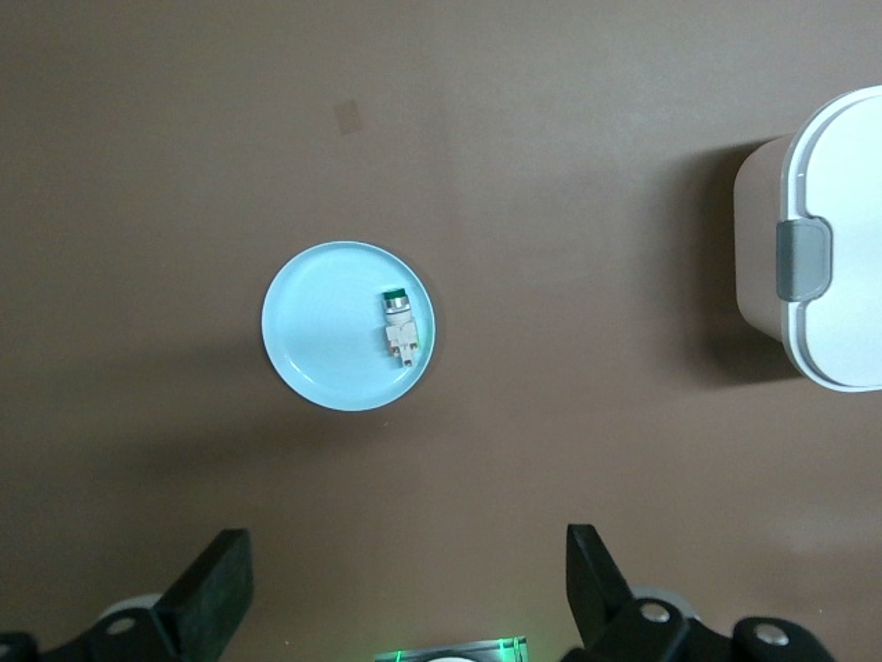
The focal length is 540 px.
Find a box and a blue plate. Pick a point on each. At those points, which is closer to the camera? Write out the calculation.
Box: at (842, 206), depth ≈ 40.4 cm
Blue plate: at (317, 333), depth ≈ 58.2 cm
Compare the depths: 40.4 < 58.2
Closer: box
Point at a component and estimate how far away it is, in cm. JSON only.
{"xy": [400, 326], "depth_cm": 54.7}
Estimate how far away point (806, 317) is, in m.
0.423
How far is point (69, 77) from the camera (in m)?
0.530
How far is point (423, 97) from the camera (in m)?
0.530
